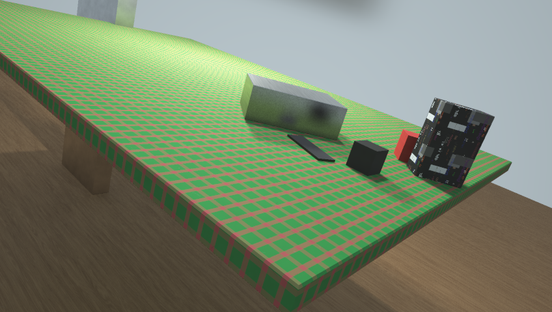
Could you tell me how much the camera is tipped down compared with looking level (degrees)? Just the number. 18
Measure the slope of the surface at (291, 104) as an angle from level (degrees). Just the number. 90
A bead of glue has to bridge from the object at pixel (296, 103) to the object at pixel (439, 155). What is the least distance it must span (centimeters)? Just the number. 13.7
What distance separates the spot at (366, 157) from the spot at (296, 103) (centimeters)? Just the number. 18.6
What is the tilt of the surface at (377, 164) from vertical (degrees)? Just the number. 0
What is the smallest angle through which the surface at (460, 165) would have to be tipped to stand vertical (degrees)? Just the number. 0
